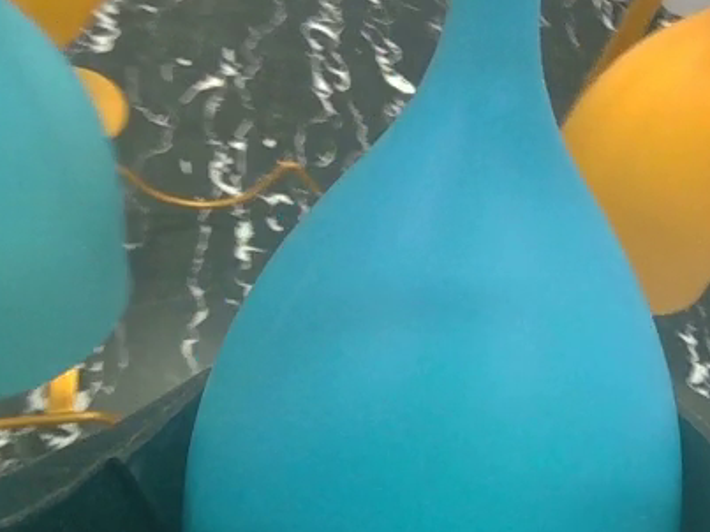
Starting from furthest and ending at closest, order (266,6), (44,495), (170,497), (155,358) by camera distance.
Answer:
(266,6)
(155,358)
(170,497)
(44,495)

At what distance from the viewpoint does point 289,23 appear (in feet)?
1.978

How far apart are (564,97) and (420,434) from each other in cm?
58.4

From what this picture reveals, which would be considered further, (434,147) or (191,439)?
(191,439)

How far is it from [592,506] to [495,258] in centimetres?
2.9

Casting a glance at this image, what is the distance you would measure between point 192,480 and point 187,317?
1.173 ft

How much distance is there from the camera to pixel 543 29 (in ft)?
2.174

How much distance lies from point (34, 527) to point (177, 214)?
1.401 feet

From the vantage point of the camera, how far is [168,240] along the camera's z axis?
0.476 meters

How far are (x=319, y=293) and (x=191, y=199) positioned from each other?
421 mm

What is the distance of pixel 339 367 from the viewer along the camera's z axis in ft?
0.275

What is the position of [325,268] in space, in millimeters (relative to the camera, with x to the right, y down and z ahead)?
(-3, 0, 89)

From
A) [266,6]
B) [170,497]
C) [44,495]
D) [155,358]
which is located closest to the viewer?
[44,495]

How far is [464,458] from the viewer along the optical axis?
0.258 ft

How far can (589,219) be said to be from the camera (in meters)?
0.088

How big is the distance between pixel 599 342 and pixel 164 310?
0.391 m

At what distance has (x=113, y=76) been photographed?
0.540 meters

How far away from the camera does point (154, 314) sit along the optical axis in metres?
0.447

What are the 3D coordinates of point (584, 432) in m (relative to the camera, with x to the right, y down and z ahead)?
(0.025, 0.018, 0.080)

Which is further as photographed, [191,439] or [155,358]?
[155,358]

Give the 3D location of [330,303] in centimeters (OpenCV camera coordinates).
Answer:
(-0.3, 0.4, 8.7)

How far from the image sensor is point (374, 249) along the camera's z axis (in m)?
0.085
